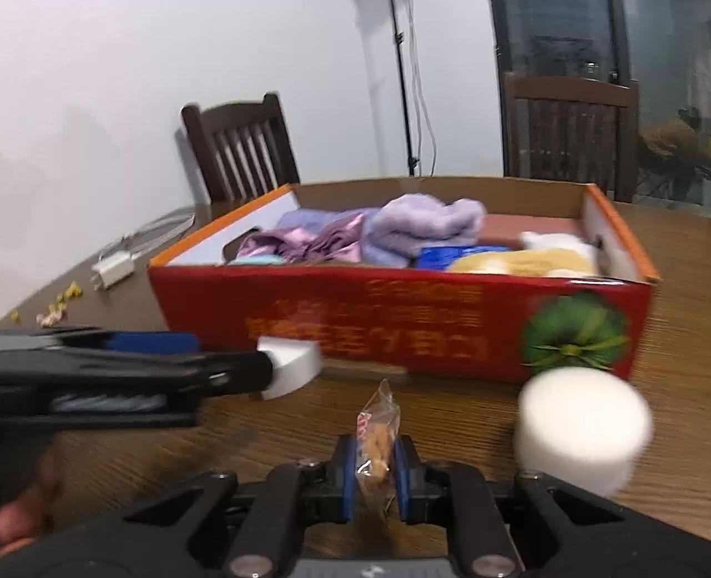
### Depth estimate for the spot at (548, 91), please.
About 99.5cm from the camera.

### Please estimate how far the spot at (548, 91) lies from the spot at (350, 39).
Approximately 100.6cm.

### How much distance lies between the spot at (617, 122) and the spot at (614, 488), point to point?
Estimated: 117.4cm.

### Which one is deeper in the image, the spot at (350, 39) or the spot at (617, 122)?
I'd go with the spot at (350, 39).

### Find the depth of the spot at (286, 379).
Looks like 23.7cm.

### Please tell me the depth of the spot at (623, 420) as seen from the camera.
It's 13.9cm away.

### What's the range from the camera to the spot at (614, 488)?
I'd estimate 13.8cm.

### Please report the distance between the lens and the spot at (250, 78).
108.9cm, roughly.

